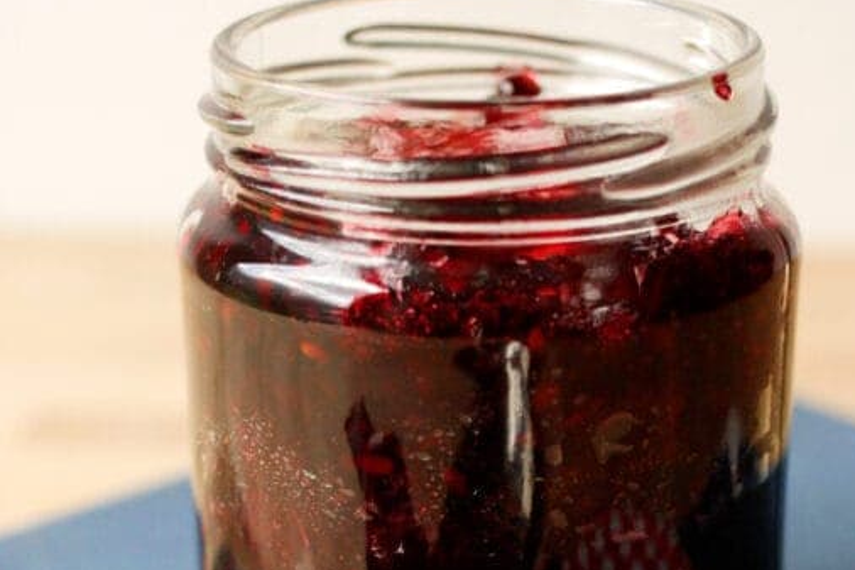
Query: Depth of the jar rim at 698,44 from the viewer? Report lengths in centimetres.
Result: Depth: 39.3 cm.
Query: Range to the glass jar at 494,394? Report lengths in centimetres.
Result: Roughly 34.7 cm.
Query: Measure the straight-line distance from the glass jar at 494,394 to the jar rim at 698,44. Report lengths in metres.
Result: I'd say 0.070 m.
